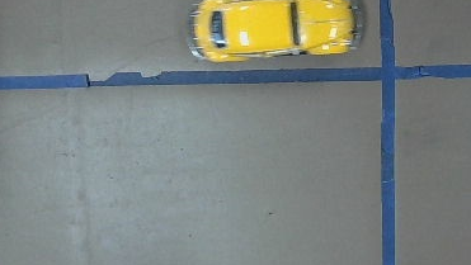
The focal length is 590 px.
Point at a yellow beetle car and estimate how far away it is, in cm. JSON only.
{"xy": [315, 22], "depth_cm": 42.8}
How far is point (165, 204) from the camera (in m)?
0.472
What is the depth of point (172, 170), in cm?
46.8
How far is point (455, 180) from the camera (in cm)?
46.2
